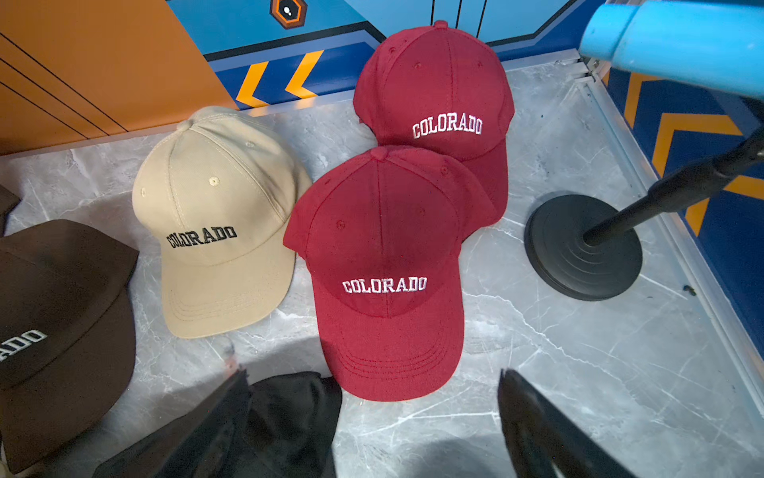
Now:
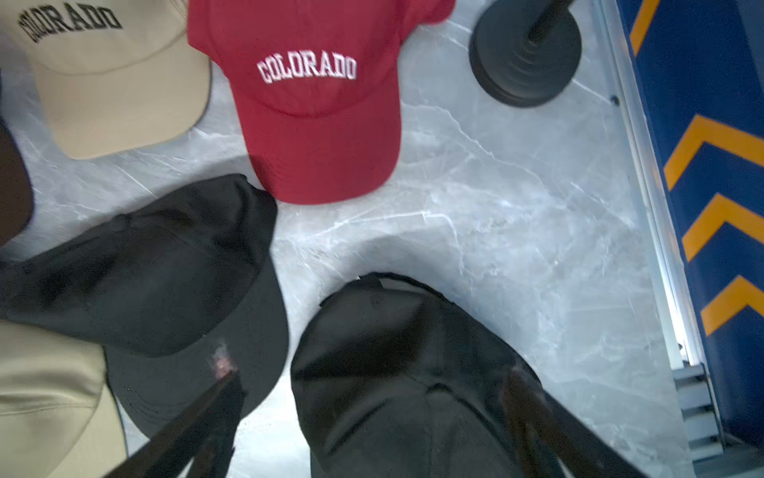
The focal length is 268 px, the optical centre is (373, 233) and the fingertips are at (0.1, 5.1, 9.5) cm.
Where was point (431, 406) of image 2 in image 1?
out of view
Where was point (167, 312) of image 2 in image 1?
out of view
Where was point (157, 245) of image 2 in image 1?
[238, 467]
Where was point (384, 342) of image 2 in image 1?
out of view
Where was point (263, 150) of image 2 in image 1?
[335, 339]
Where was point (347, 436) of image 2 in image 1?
out of view
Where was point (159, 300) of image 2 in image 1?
out of view
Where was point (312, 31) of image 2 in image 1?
[393, 265]
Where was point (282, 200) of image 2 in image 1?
[348, 391]
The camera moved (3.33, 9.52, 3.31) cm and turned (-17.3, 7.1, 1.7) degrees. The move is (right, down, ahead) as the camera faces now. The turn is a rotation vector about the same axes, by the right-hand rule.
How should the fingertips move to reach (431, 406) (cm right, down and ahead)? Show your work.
In image 1: out of view, so can't triangulate
Estimated depth ~ 16.4 cm
Right of the camera ~ 3.5 cm
Down from the camera ~ 9.9 cm
Offset = (right, down, depth) - fingertips = (3.5, 9.9, 16.4) - (0.1, 5.1, 9.5) = (3.4, 4.8, 6.9) cm
Would closing now pinch that exact spot? no
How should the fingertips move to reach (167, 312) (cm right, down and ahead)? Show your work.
In image 1: out of view, so can't triangulate
Estimated depth ~ 20.7 cm
Right of the camera ~ -15.9 cm
Down from the camera ~ 5.7 cm
Offset = (right, down, depth) - fingertips = (-15.9, 5.7, 20.7) - (0.1, 5.1, 9.5) = (-16.0, 0.6, 11.2) cm
Would closing now pinch that exact spot? no
